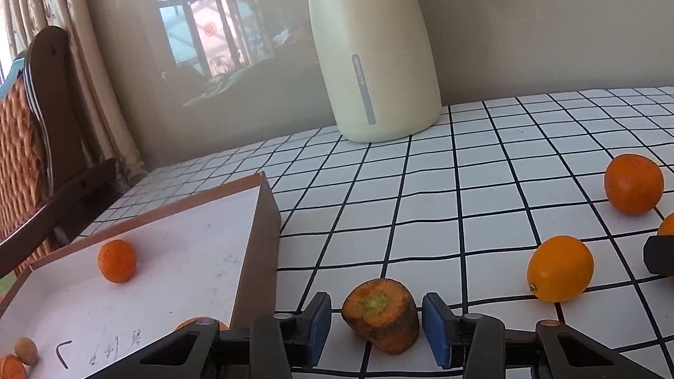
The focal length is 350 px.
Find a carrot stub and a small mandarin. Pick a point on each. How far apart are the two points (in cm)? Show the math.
Carrot stub: at (381, 315), depth ≈ 14.5 cm
Small mandarin: at (117, 261), depth ≈ 24.7 cm
Gap across the image ≈ 23.0 cm
Depth gap = 24.7 - 14.5 = 10.2 cm
Straight-line distance = √(gap across the image² + depth gap²) = √(23.0² + 10.2²) = 25.2 cm
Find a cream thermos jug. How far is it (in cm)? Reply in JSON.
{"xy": [373, 37], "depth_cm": 33.3}
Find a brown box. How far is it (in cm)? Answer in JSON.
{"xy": [257, 240], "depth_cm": 20.7}
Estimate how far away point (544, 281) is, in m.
0.146
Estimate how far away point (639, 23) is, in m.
0.355
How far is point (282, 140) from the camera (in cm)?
50.3
